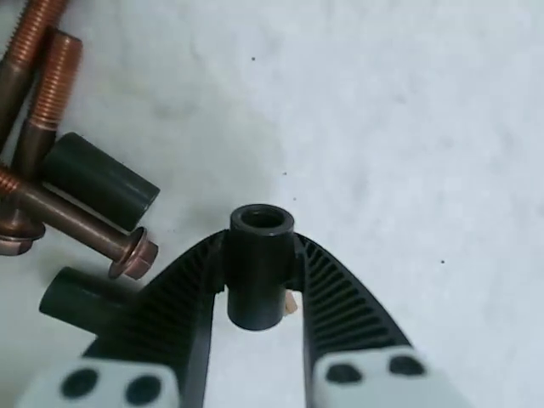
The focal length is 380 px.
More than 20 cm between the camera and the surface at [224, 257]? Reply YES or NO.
NO.
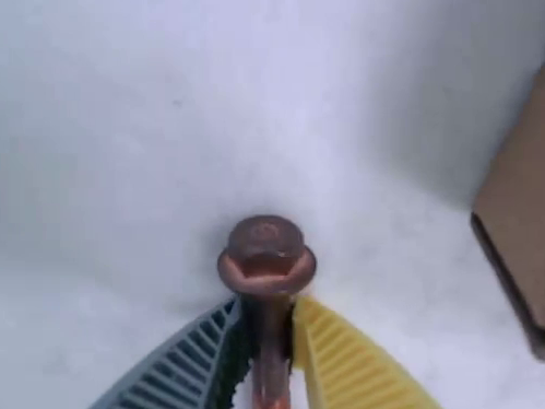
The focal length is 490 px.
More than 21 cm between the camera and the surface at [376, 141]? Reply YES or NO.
NO.
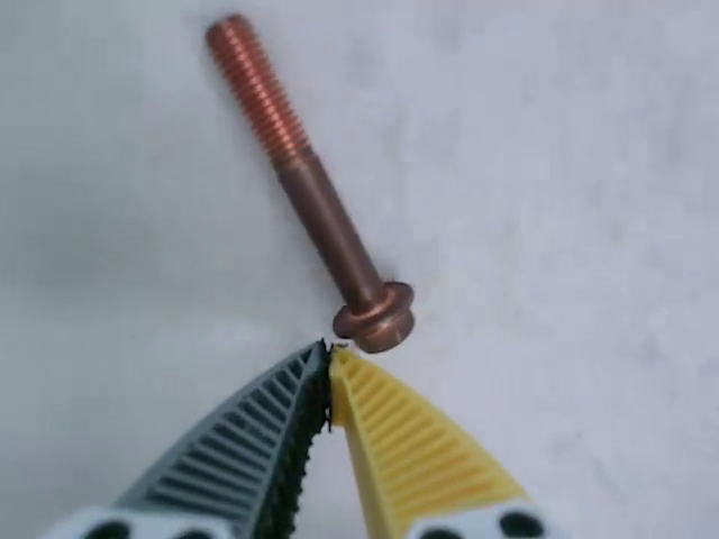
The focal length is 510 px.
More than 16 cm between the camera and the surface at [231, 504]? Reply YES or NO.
NO.
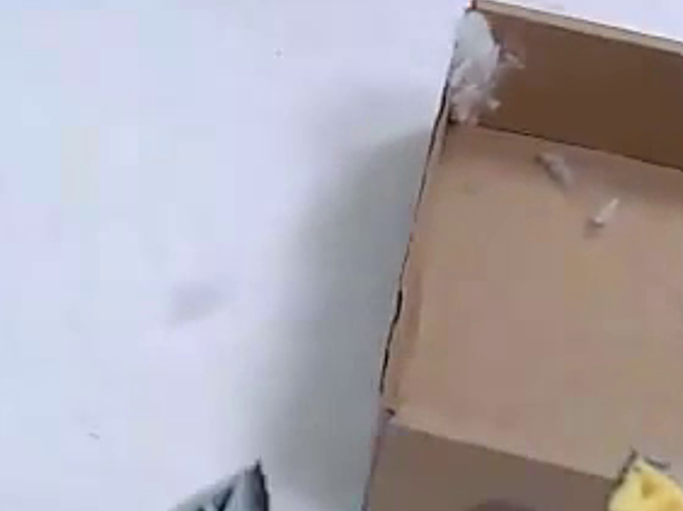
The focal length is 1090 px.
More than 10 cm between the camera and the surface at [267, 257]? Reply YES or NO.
YES.
